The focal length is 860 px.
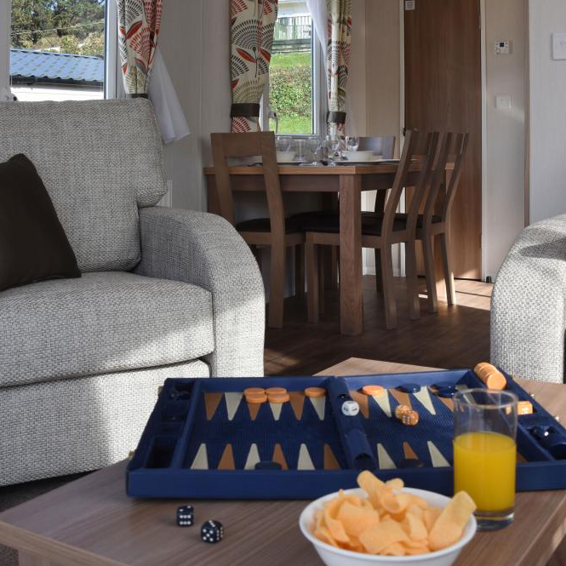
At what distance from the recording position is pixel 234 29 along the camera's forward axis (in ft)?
15.3

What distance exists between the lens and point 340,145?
15.7ft

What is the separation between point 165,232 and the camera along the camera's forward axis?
263 cm

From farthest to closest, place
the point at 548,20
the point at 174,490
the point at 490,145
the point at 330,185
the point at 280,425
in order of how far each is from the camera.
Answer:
the point at 490,145, the point at 330,185, the point at 548,20, the point at 280,425, the point at 174,490

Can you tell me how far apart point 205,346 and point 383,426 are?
42.7 inches

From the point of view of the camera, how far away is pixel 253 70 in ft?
15.6

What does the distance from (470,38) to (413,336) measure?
8.88 feet

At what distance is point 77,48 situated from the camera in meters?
3.98

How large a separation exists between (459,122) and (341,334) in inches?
95.7

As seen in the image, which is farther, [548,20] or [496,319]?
[548,20]

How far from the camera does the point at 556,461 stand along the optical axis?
1089mm

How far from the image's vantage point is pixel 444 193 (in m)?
5.21

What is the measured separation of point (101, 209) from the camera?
2726mm

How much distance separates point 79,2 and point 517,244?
8.43 ft

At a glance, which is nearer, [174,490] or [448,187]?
[174,490]

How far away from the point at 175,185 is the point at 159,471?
11.2ft

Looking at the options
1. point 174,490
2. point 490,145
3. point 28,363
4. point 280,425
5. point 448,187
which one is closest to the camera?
point 174,490

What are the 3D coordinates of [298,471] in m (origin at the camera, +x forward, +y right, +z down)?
(1.08, 0.02, 0.24)

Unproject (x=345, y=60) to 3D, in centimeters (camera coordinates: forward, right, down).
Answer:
(577, 42, -149)

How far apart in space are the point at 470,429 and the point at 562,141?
2348 millimetres

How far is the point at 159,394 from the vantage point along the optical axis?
4.71 ft

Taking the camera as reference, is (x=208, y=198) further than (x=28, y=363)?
Yes

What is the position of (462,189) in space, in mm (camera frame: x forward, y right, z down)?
(5960, 1246, -649)
